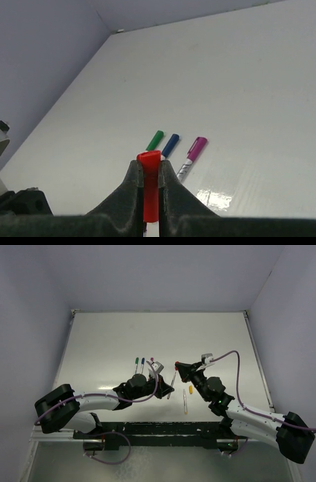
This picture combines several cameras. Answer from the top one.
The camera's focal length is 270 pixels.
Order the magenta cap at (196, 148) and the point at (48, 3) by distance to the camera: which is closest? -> the magenta cap at (196, 148)
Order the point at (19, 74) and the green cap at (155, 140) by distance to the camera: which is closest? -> the green cap at (155, 140)
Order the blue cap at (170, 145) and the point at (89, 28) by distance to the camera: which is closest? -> the blue cap at (170, 145)
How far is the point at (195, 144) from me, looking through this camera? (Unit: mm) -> 397 millimeters
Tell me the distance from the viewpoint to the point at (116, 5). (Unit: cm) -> 83.1 centimeters
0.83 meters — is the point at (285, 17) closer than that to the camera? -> yes
